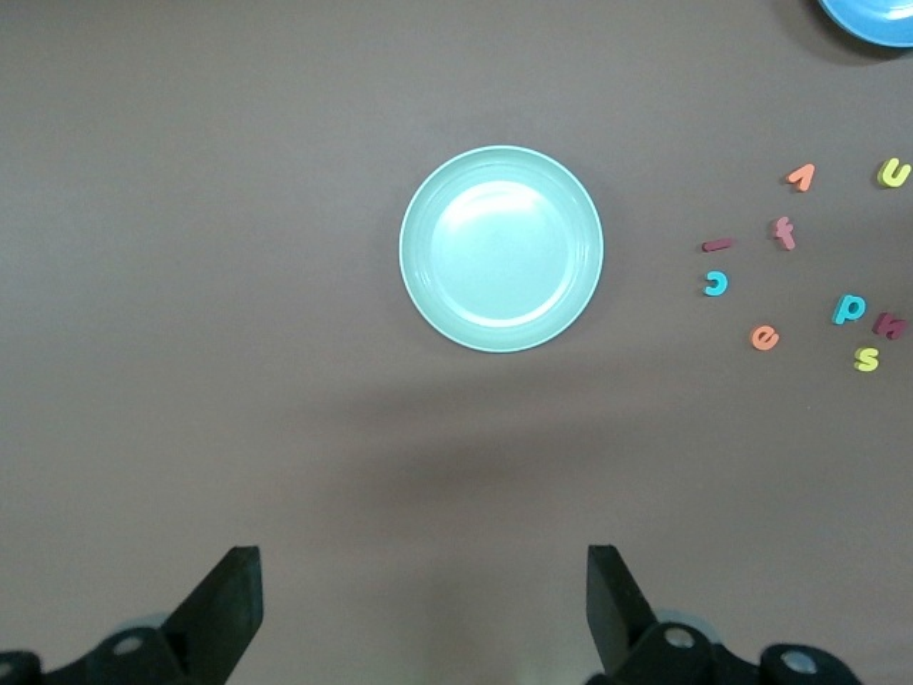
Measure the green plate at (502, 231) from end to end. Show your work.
True size ≈ 19.8 cm
Endpoints: (501, 146), (501, 351)
Size in the image = 351 − 146 = 205 px
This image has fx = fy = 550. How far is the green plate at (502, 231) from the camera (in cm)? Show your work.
Depth = focal length × true size ÷ size in the image = 550 × 19.8 ÷ 205 = 53.1 cm
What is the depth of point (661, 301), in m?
0.566
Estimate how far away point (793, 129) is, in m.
0.536
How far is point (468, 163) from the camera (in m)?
0.530
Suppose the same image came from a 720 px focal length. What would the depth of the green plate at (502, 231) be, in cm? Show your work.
Depth = focal length × true size ÷ size in the image = 720 × 19.8 ÷ 205 = 69.5 cm
